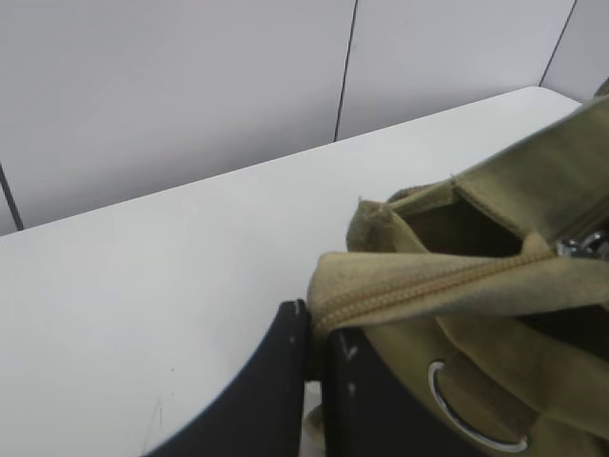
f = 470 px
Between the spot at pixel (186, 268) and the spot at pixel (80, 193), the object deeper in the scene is the spot at pixel (80, 193).
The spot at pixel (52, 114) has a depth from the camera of 38.8cm.
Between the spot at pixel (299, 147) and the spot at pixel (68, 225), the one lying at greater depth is the spot at pixel (299, 147).
